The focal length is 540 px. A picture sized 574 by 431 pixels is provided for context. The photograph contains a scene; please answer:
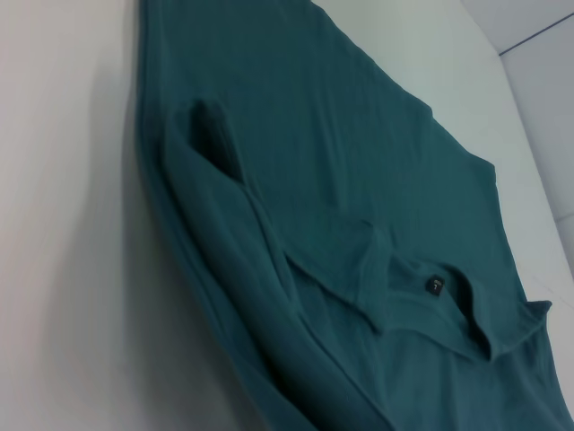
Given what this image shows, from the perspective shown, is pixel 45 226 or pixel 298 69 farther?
pixel 298 69

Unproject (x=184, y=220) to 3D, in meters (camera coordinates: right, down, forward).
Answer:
(-0.045, 0.001, 0.256)

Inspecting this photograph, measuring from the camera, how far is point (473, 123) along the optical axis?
0.766 meters

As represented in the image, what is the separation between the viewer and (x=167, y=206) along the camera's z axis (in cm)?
25.3

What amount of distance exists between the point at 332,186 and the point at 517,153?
64.3 cm

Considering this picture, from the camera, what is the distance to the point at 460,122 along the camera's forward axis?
28.27 inches

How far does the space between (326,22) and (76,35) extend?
281mm

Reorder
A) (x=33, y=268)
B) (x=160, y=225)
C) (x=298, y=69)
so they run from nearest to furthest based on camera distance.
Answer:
(x=33, y=268)
(x=160, y=225)
(x=298, y=69)

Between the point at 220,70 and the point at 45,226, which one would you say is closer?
the point at 45,226

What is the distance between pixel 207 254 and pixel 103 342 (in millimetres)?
63

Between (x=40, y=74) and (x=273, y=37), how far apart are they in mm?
210

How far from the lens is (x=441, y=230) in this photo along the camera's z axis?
0.516m

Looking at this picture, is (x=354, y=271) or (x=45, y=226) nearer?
(x=45, y=226)

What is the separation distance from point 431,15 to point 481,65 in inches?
7.44

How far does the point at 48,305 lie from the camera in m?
0.197

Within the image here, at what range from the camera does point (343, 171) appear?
0.404m

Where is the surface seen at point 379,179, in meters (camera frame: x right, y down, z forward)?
(0.082, -0.033, 0.455)

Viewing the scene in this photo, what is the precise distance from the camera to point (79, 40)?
0.845ft

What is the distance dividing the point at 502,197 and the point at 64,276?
2.146 feet

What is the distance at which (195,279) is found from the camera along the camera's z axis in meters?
0.246

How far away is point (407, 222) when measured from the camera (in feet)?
1.519

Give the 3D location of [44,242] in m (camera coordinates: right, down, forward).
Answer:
(-0.088, 0.009, 0.204)

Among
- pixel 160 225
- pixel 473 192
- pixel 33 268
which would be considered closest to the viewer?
pixel 33 268
